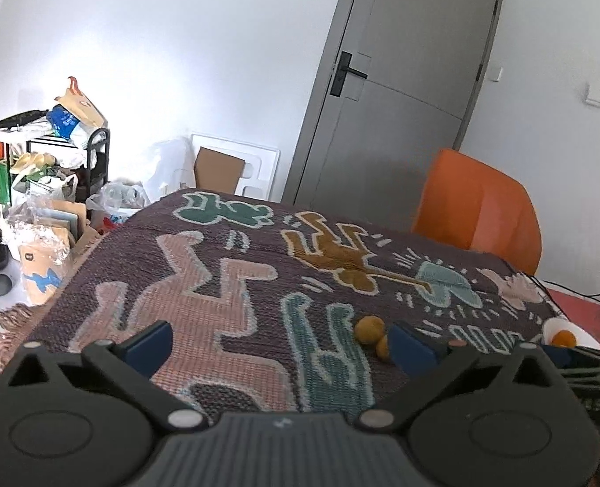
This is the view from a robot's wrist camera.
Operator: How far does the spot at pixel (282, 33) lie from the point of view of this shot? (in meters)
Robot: 1.343 meters.
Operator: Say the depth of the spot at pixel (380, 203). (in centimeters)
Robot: 180.4 centimeters.
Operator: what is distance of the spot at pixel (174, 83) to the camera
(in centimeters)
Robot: 141.7 centimeters.
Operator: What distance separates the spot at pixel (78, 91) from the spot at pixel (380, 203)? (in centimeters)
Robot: 179.7 centimeters.
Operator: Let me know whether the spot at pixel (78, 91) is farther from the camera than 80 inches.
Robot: No.
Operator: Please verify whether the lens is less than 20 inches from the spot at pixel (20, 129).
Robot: No.
